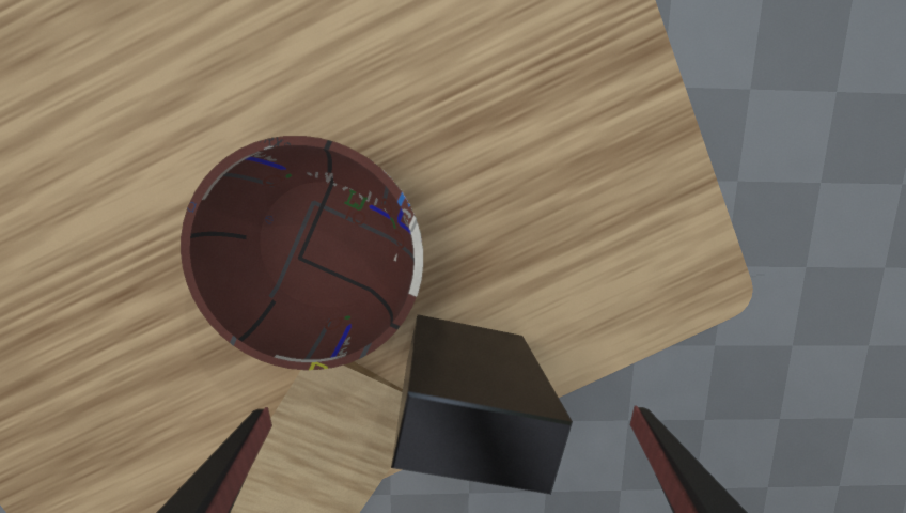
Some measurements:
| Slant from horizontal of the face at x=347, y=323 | 56 degrees |
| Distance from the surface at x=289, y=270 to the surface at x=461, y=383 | 0.091 m |
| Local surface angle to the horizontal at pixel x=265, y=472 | 10 degrees |
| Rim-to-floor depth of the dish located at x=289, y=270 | 0.028 m |
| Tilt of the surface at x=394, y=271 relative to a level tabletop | 52 degrees |
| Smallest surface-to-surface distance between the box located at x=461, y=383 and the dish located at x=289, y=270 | 0.007 m |
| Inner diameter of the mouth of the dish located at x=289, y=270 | 0.077 m |
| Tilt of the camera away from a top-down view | 11 degrees |
